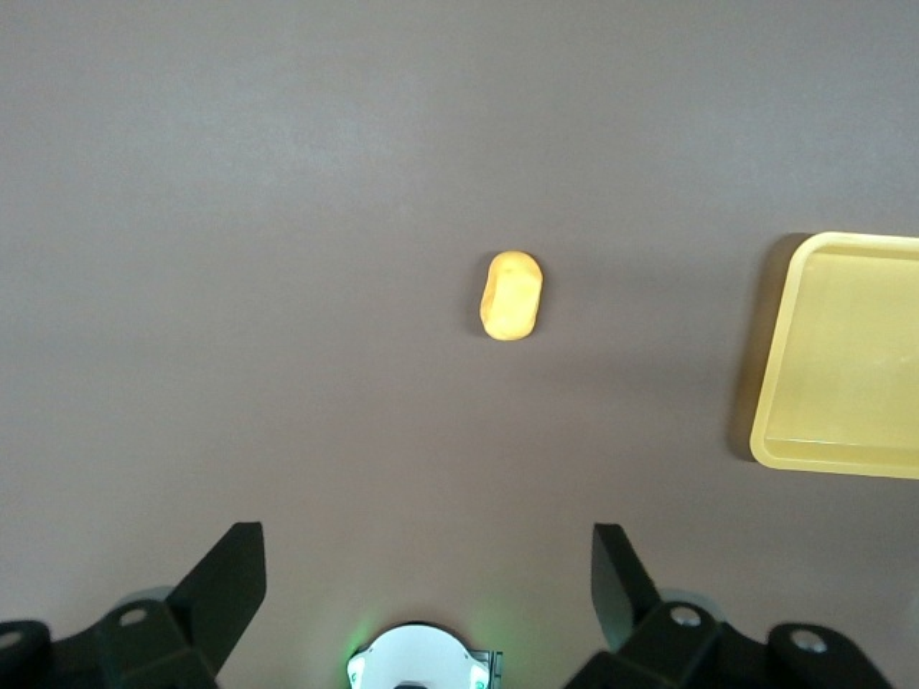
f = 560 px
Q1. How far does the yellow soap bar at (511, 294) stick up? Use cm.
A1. 4.0 cm.

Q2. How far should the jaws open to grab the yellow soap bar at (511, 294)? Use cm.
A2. 5.6 cm.

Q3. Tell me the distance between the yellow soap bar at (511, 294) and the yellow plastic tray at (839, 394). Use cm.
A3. 38.4 cm.

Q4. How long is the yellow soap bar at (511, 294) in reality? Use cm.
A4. 9.0 cm.

